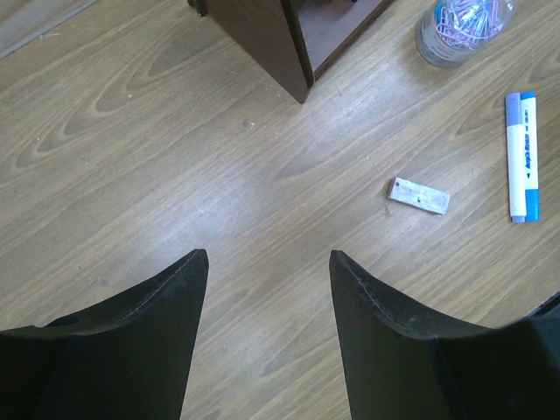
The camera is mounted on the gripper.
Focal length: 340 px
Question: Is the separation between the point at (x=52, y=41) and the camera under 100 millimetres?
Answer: no

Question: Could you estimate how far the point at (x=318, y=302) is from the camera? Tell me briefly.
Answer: Maybe 318 millimetres.

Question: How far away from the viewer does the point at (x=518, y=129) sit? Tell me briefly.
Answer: Estimated at 319 millimetres.

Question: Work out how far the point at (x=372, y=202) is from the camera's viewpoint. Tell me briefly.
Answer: 321 millimetres, roughly.

